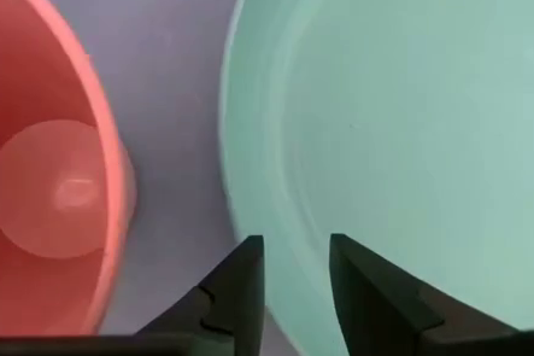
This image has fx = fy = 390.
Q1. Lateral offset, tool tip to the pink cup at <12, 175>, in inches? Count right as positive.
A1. -4.0

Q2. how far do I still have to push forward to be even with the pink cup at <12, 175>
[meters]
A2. 0.041

